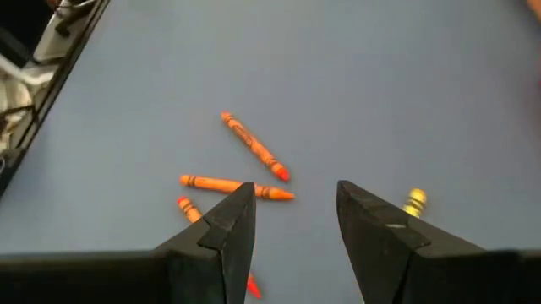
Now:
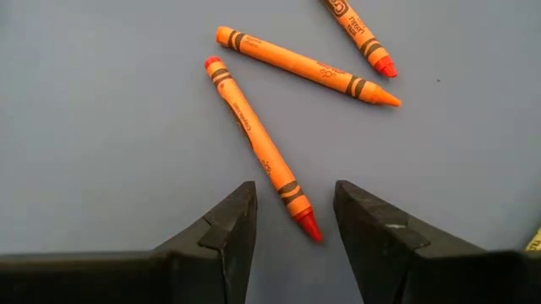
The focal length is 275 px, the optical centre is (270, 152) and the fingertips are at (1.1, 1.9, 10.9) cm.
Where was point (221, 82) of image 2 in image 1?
[188, 211]
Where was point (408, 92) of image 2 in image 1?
[300, 186]
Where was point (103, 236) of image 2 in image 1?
out of view
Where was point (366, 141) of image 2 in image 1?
[278, 225]
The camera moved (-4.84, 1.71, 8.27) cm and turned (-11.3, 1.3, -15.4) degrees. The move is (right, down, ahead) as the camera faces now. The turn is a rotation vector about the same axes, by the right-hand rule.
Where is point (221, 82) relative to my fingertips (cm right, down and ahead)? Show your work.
Match in image 1: (188, 211)
Lens distortion: small
With the camera's turn undone = (188, 211) rotated by (11.3, -1.3, 15.4) degrees = (177, 132)
Parallax in y = 132 - 82 = 50 px
Pixels from centre = 132 - 152 = -20 px
Depth = (focal length * move down - pixels from centre * move ahead) / parallax = (275 * 1.71 - (-20) * 8.27) / 50 = (470.25 - (-165.4)) / 50 = 635.65 / 50 = 12.7 cm
Right of the camera = (x - centre x) * depth / focal length = (221 - 270) * 12.7 / 275 = -2.3 cm
Down from the camera = (y - centre y) * depth / focal length = (82 - 152) * 12.7 / 275 = -3.2 cm
Offset = (right, down, depth) - fingertips = (-2.3, -3.2, 12.7) - (1.1, 1.9, 10.9) = (-3.4, -5.1, 1.8) cm
Between the fingers? no
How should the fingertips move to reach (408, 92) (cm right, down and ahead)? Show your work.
Match in image 1: (300, 186)
Lens distortion: small
With the camera's turn undone = (300, 186) rotated by (11.3, -1.3, 15.4) degrees = (291, 138)
Parallax in x = 291 - 408 = -117 px
Pixels from centre = 291 - 270 = 21 px
Depth = (focal length * move right - pixels from centre * move ahead) / parallax = (275 * (-4.84) - 21 * 8.27) / (-117) = (-1331 - 173.67) / (-117) = -1504.67 / (-117) = 12.9 cm
Right of the camera = (x - centre x) * depth / focal length = (408 - 270) * 12.9 / 275 = 6.5 cm
Down from the camera = (y - centre y) * depth / focal length = (92 - 152) * 12.9 / 275 = -2.8 cm
Offset = (right, down, depth) - fingertips = (6.5, -2.8, 12.9) - (1.1, 1.9, 10.9) = (5.4, -4.7, 2.0) cm
Between the fingers? no
